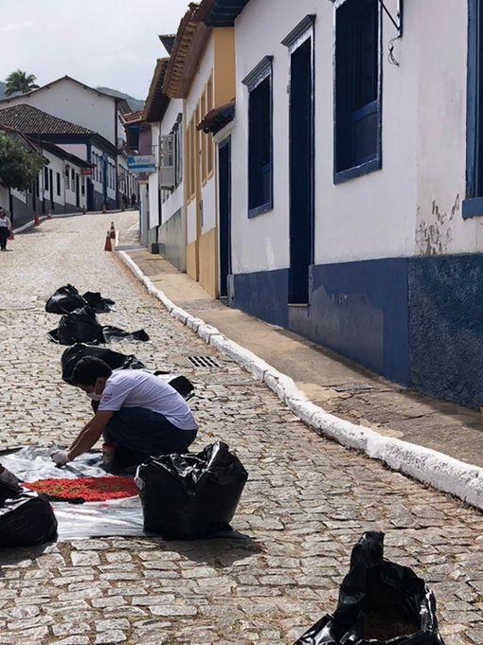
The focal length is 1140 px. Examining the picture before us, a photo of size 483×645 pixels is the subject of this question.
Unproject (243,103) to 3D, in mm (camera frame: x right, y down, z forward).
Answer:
(34, -3511, 18673)

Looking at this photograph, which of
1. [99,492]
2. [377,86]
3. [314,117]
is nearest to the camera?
[99,492]

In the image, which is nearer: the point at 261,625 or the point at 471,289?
the point at 261,625

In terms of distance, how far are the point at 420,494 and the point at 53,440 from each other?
10.4 feet

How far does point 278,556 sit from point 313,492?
1417 mm

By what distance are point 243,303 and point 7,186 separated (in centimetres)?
3638

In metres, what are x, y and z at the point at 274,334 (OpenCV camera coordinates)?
(0.42, 0.16, 14.69)

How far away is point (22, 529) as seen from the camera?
587 cm

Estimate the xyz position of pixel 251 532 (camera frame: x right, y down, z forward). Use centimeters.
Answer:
(6, 117, 628)

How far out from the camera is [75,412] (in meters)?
10.1

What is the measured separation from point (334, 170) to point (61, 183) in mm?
58569

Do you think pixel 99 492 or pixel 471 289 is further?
pixel 471 289

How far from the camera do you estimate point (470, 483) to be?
674 centimetres

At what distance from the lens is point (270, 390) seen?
11.0 meters

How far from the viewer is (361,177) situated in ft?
39.0

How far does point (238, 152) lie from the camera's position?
1916 centimetres

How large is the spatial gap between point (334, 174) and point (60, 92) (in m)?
70.8

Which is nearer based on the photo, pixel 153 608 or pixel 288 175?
pixel 153 608

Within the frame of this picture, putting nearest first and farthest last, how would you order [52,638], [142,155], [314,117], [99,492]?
1. [52,638]
2. [99,492]
3. [314,117]
4. [142,155]

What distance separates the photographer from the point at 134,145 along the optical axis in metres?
78.5

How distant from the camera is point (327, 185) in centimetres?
1317

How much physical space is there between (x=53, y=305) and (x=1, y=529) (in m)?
11.7

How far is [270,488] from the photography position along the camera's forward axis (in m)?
7.33
